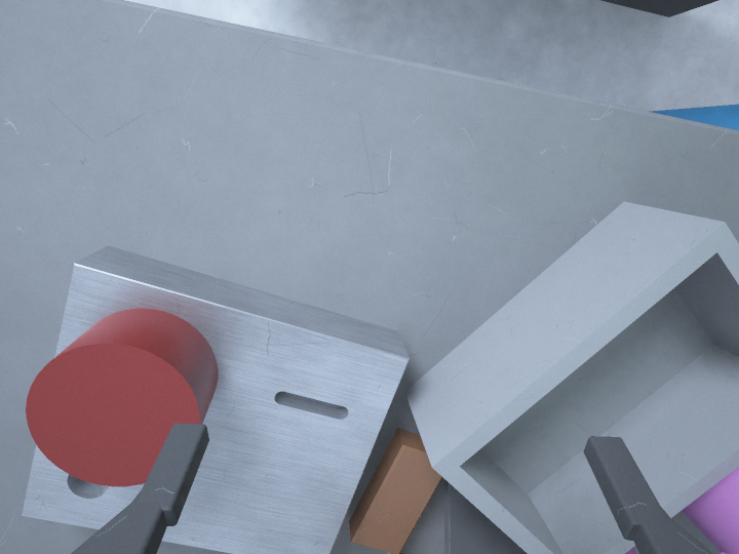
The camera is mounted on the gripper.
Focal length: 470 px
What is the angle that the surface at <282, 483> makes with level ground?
0°
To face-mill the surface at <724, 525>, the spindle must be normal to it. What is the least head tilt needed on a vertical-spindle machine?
90°
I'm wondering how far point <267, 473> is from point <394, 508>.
7 centimeters
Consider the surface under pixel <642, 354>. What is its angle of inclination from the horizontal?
0°
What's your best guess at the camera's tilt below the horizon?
72°
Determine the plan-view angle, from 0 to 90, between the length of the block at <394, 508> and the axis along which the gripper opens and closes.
67°
